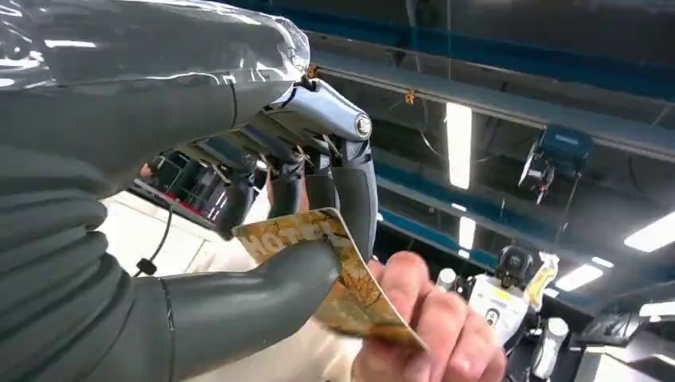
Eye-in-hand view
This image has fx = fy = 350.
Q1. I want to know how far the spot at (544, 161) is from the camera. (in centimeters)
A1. 199.3 cm

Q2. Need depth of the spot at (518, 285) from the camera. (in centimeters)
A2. 184.0 cm

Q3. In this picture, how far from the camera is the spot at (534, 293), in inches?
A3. 68.5 in

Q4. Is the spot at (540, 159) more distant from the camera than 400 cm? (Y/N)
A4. N

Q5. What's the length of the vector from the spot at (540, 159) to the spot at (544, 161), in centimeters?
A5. 2.9 cm

